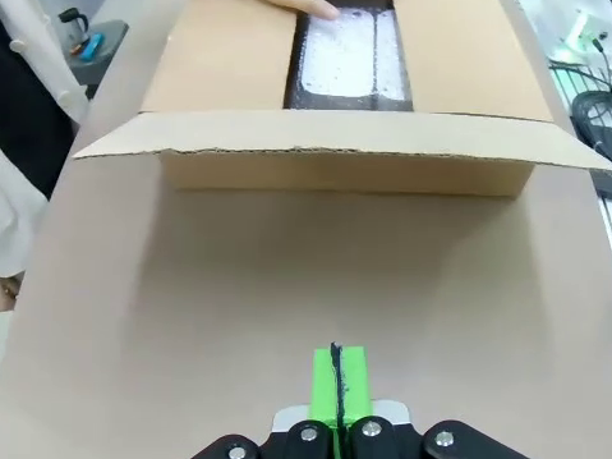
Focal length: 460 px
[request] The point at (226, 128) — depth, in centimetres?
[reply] about 31.1 cm
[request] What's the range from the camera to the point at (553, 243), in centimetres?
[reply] about 40.7 cm
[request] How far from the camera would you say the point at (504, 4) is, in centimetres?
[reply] about 62.1 cm
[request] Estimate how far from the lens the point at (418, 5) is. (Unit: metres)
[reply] about 0.442 m
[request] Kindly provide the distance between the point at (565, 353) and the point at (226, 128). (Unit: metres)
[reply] about 0.335 m
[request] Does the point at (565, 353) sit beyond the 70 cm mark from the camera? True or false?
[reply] false
